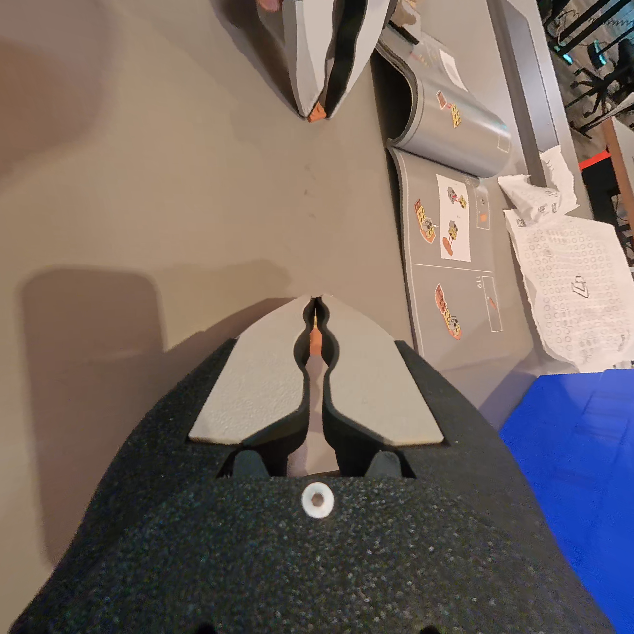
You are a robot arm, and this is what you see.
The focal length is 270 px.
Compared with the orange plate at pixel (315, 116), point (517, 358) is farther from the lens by 7.7 centimeters.
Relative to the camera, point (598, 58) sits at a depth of 371.7 centimeters.
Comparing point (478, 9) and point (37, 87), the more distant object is point (478, 9).
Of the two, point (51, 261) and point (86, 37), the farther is point (86, 37).
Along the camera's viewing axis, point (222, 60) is 16.9 centimeters out.
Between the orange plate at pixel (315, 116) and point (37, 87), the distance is 15.2 centimeters.
